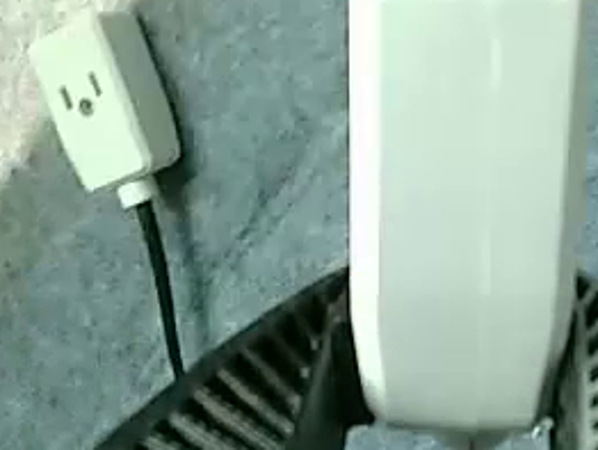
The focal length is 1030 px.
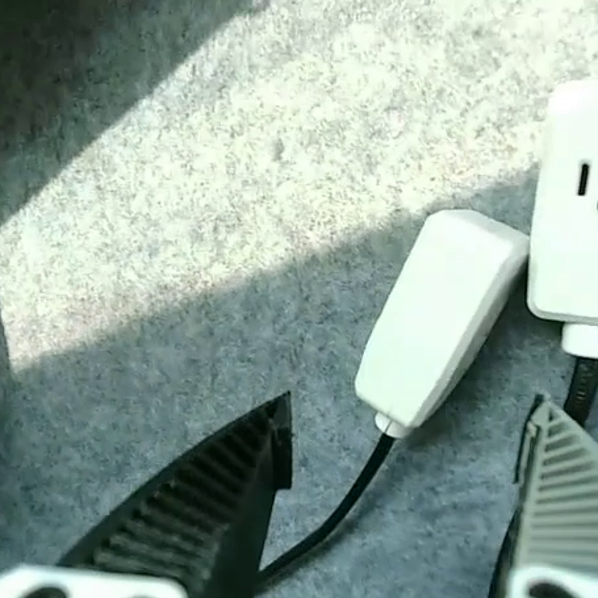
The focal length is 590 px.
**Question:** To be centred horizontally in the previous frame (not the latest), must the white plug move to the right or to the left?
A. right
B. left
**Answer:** A

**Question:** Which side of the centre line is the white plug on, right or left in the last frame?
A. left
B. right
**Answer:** B

